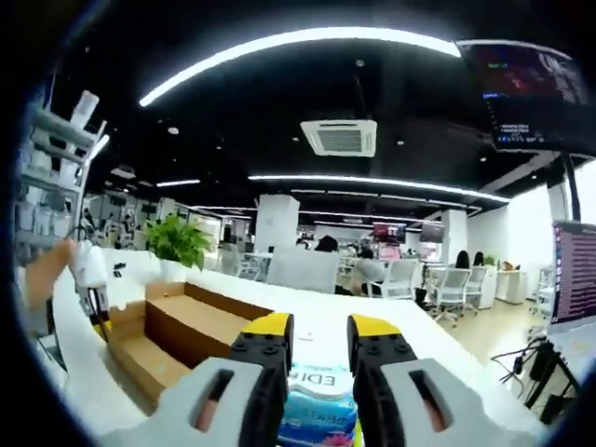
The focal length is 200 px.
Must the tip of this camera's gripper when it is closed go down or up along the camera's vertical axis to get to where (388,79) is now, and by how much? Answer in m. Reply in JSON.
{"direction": "up", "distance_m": 1.646}

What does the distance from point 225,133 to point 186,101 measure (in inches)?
37.52

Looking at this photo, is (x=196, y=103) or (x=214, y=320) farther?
(x=196, y=103)

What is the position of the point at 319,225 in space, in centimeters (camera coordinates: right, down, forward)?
(14.7, -3.0, 462.1)

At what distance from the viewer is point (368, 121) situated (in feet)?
6.507

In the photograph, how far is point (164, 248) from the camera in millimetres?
638

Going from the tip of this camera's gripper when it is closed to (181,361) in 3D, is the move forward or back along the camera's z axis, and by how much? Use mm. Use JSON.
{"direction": "forward", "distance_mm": 117}

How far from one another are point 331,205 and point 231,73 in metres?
3.679

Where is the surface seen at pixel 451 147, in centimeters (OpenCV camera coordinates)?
(217.2, -125.8, 235.2)

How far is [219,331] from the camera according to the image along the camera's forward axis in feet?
0.962

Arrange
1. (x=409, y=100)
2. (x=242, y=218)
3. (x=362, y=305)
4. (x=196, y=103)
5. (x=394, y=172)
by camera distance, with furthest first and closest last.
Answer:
(x=242, y=218) > (x=394, y=172) > (x=196, y=103) > (x=409, y=100) > (x=362, y=305)

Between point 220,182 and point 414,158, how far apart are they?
4422mm

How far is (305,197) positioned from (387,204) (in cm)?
205.2

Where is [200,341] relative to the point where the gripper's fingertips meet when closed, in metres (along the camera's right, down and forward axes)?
(-0.217, 0.152, 0.140)

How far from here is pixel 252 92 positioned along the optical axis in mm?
1938

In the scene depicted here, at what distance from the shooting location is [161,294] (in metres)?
0.352

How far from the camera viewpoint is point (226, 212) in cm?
457.6

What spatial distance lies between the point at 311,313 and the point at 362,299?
0.444 metres

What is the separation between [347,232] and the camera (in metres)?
4.534

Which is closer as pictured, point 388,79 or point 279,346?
point 279,346

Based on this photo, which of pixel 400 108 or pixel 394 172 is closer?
pixel 400 108

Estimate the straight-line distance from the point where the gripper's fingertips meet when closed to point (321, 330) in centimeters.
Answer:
52.8

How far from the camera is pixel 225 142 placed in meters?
3.047

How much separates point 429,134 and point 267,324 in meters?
3.078

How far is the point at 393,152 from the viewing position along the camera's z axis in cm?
290.7

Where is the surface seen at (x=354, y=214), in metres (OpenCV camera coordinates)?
(0.949, -0.291, 4.514)

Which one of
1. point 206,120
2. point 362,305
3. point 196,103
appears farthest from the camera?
point 206,120
